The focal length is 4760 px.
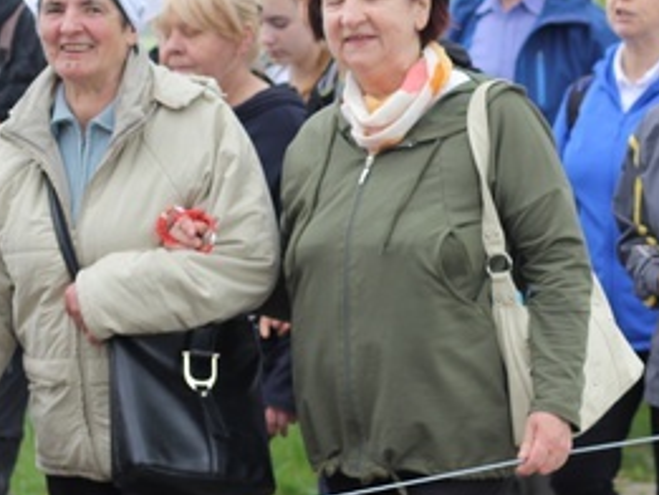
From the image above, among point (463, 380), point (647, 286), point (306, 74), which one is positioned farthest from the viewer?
point (306, 74)

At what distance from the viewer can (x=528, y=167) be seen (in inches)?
403

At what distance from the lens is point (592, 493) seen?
13.9 metres

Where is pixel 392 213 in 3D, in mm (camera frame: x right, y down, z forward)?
(135, -73, 10218)

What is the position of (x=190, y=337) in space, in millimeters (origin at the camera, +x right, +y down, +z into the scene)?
(-304, 196, 10414)

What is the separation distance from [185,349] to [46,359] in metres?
0.35

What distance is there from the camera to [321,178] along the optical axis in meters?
10.6

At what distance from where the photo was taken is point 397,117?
10.3 metres

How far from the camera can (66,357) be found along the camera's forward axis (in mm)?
10484

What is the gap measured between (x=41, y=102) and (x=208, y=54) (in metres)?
2.02

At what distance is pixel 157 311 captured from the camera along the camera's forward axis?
33.6 ft

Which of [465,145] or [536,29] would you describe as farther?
[536,29]

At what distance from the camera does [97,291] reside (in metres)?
10.2

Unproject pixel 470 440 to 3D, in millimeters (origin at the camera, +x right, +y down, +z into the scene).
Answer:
(300, 410, 10096)

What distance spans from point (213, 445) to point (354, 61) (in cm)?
90

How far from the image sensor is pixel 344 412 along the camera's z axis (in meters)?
10.3

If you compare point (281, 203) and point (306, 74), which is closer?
point (281, 203)

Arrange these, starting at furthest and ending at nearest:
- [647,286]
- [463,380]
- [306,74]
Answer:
[306,74]
[647,286]
[463,380]

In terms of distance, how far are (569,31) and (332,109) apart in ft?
18.1

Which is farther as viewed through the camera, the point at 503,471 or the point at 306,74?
the point at 306,74

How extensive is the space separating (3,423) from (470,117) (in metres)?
3.71

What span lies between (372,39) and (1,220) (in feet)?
3.11

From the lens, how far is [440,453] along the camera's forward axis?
1010 cm
